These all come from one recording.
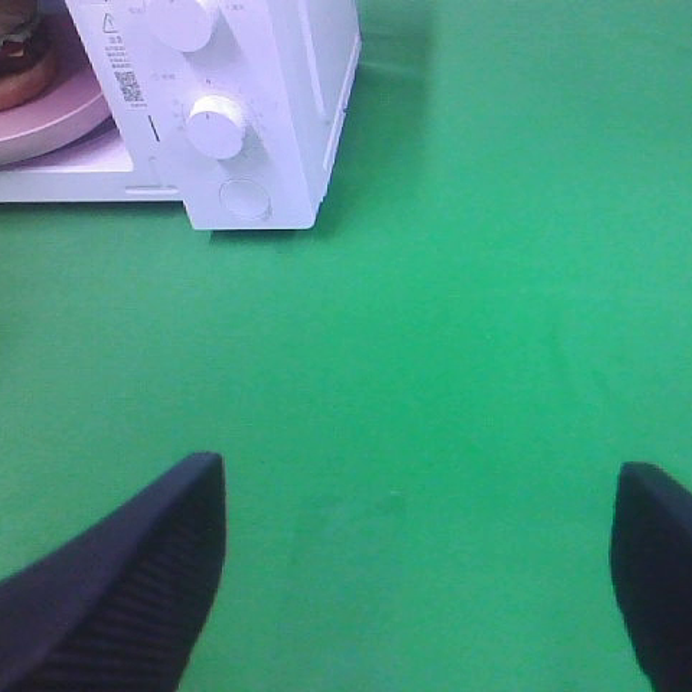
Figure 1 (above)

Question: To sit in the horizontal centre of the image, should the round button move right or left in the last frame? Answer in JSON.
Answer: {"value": "right"}

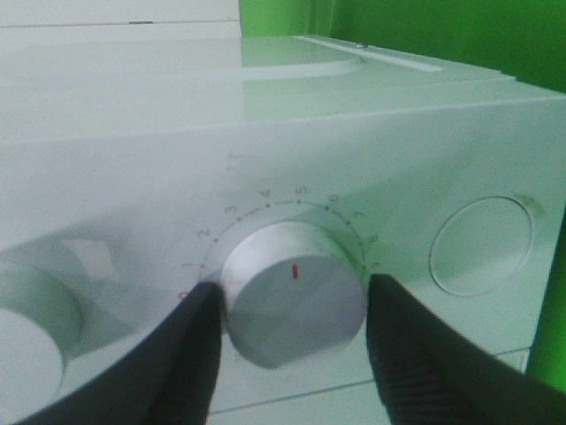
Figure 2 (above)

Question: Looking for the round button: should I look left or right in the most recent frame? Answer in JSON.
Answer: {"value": "right"}

